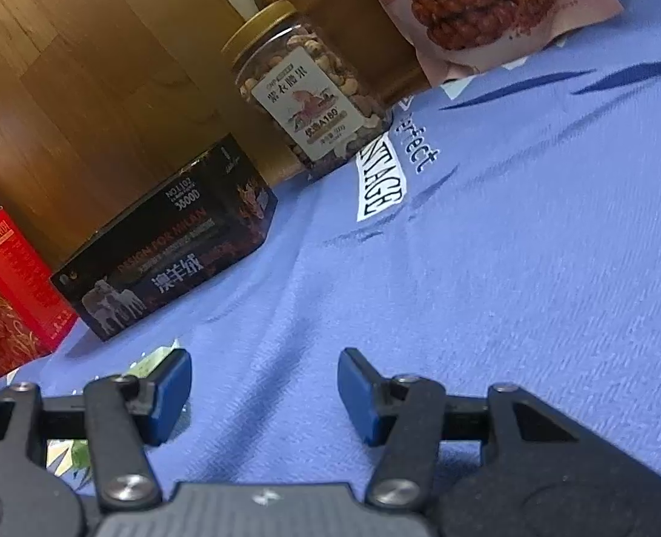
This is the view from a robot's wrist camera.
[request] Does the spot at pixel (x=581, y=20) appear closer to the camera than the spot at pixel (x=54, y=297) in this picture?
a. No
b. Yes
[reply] b
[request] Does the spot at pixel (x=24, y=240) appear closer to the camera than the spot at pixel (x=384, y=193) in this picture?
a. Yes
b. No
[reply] b
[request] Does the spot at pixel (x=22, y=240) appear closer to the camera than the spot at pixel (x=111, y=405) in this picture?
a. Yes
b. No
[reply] b
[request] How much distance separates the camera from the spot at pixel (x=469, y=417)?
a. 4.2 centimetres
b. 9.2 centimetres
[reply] b
